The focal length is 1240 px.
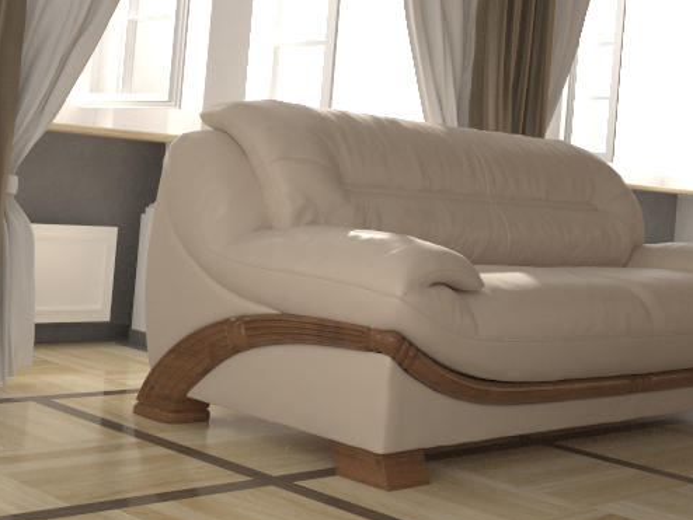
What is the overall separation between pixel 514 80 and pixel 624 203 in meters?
0.99

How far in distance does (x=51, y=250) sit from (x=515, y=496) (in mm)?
2178

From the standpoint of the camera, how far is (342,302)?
9.47 feet

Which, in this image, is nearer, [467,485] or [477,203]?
[467,485]

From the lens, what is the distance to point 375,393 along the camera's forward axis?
9.30ft

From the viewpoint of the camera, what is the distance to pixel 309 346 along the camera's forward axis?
2990 millimetres

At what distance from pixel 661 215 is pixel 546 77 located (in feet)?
8.68

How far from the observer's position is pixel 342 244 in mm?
2961

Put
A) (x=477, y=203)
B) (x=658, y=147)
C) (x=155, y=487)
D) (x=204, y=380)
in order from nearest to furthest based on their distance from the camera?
(x=155, y=487)
(x=204, y=380)
(x=477, y=203)
(x=658, y=147)

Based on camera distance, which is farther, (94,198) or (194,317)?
(94,198)

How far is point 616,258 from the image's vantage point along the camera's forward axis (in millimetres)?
4331

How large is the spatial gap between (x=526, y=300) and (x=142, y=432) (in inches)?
40.5

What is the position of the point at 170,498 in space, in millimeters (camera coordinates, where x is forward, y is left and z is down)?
(2608, 363, 489)

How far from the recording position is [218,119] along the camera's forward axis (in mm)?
3480

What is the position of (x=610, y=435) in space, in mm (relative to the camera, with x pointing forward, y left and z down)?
(3737, -779, 514)

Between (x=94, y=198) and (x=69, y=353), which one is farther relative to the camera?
(x=94, y=198)

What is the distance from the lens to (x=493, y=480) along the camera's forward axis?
9.93 ft

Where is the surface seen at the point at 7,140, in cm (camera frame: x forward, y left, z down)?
(348, 96, -34)

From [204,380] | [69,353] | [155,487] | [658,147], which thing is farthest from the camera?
[658,147]

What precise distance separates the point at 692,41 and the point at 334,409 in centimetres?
543

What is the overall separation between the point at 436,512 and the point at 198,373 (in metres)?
0.84

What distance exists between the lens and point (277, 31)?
16.0ft

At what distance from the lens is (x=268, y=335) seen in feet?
10.0
